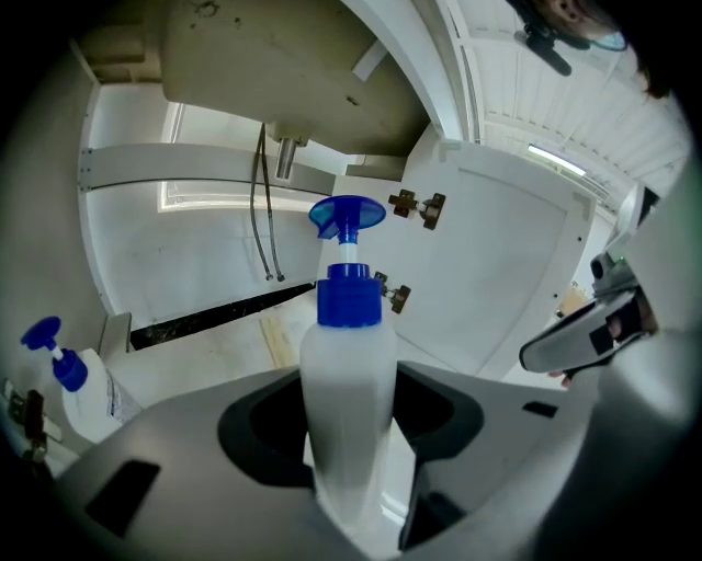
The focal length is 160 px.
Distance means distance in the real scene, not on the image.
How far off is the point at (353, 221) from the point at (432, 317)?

280 millimeters or so.

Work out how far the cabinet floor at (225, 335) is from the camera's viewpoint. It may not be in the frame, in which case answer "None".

That's 284 millimeters.

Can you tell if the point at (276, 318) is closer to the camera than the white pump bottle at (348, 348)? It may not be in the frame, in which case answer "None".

No

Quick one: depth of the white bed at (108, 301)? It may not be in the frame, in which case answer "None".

None

